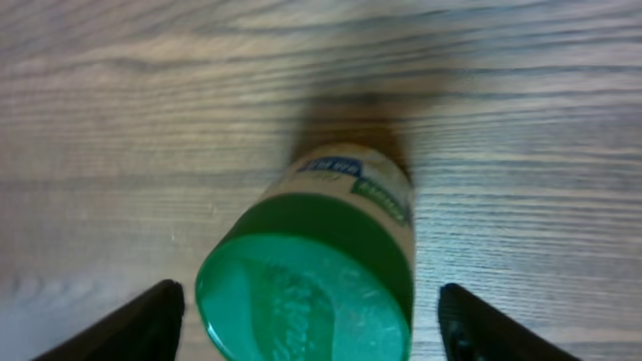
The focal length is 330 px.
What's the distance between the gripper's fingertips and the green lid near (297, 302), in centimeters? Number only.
1.9
